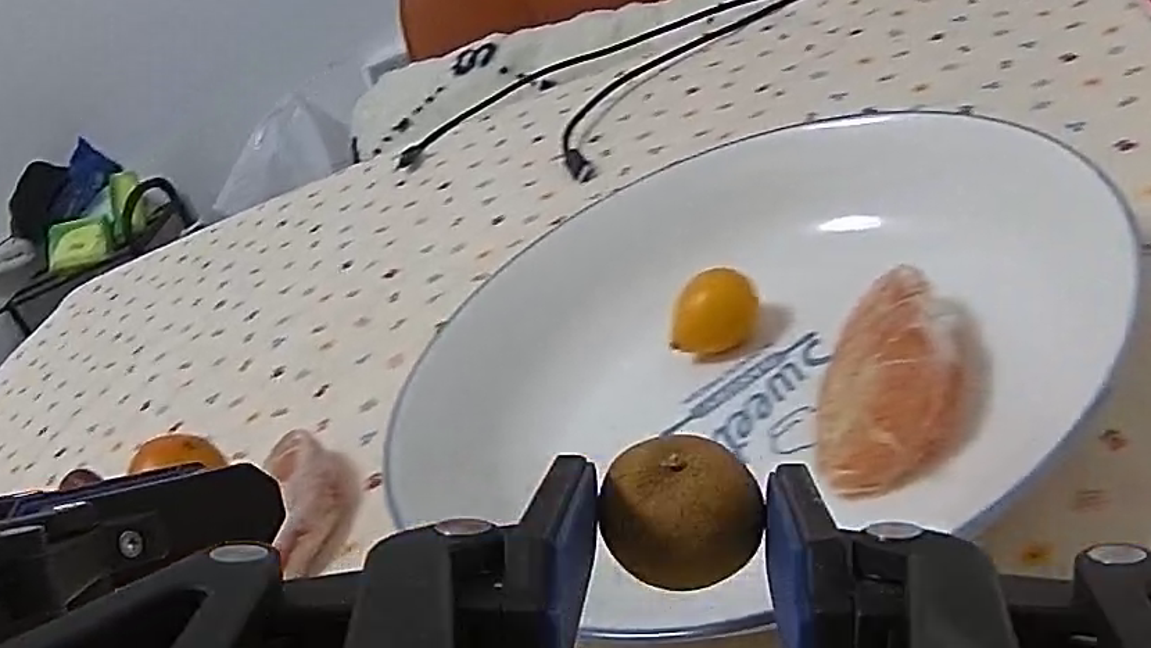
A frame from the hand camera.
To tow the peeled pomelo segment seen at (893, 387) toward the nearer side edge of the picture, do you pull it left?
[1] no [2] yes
[1]
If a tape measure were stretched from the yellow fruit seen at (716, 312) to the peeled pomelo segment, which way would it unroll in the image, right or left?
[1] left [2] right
[2]
